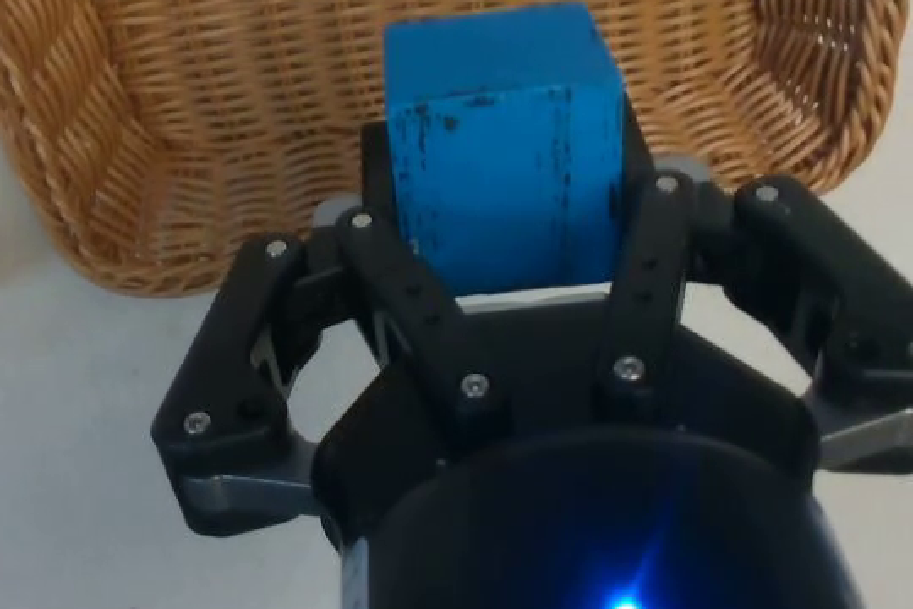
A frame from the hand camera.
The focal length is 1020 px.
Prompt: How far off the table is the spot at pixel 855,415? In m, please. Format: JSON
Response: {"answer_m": 0.273}

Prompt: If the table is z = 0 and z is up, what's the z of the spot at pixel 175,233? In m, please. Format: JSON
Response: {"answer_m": 0.041}

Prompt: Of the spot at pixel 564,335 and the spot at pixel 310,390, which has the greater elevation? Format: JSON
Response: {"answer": "spot at pixel 564,335"}

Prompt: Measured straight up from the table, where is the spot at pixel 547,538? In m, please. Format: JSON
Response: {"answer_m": 0.303}

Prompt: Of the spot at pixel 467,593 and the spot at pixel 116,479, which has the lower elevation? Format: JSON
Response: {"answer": "spot at pixel 116,479"}

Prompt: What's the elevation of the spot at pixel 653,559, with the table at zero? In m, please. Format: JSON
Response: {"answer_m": 0.308}

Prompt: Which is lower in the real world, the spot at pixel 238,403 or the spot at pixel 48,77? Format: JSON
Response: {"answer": "spot at pixel 48,77"}

